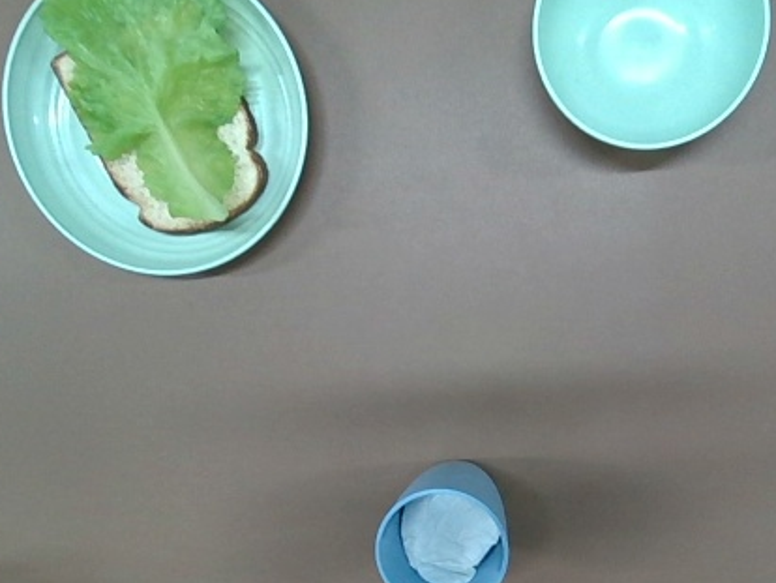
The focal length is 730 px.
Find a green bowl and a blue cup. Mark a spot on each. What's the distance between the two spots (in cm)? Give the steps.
Green bowl: pixel (651, 23), depth ≈ 45.3 cm
Blue cup: pixel (458, 478), depth ≈ 46.0 cm
Offset in the image plane ≈ 31.1 cm
Depth offset = 46.0 − 45.3 = 0.7 cm
Total distance = √(offset in the image plane² + depth offset²) = √(31.1² + 0.7²) = 31.1 cm
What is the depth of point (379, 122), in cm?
48.3
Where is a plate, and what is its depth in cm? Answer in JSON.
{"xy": [66, 182], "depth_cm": 48.8}
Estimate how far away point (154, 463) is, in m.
0.54
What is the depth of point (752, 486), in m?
0.52
